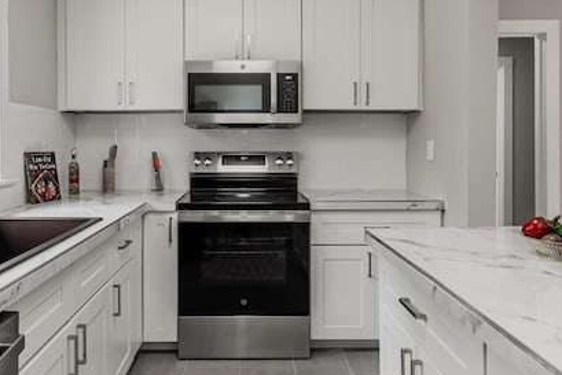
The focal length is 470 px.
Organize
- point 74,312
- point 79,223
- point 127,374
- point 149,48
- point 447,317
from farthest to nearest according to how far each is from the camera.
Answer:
point 149,48 > point 127,374 > point 79,223 > point 74,312 > point 447,317

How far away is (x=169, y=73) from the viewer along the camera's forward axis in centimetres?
292

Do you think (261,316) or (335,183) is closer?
(261,316)

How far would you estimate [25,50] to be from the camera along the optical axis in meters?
2.41

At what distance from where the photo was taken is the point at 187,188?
3258 mm

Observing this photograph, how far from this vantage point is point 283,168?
127 inches

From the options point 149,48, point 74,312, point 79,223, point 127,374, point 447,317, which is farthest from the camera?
point 149,48

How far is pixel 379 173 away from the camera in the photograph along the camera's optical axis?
3390 millimetres

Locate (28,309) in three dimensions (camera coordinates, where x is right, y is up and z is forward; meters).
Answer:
(-0.68, -0.33, 1.23)

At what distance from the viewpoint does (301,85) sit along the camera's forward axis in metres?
2.88

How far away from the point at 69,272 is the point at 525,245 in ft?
4.69

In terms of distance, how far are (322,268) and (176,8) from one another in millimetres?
1841

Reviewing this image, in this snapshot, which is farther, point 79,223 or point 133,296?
point 133,296

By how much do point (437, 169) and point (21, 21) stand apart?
2.49m

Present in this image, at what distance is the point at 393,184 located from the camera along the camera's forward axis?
3394mm

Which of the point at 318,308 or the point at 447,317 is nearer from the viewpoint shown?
the point at 447,317

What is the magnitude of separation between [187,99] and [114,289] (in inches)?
48.8

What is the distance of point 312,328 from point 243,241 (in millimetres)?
679

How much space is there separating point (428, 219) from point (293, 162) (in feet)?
3.06

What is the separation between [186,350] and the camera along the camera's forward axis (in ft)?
8.88

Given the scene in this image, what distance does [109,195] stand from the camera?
2.94 metres

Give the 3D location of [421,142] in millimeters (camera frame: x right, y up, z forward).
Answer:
(897, 300, 3121)

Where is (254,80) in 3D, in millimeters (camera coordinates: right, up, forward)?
(-165, 661, 2846)
